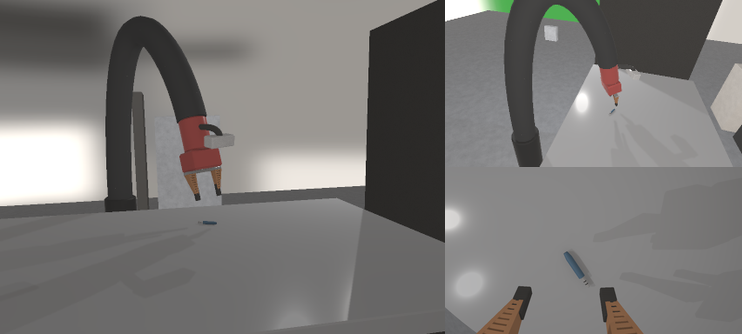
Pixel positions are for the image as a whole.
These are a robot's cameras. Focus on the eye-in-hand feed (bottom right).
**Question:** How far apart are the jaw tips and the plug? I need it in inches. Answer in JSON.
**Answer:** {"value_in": 2.1}

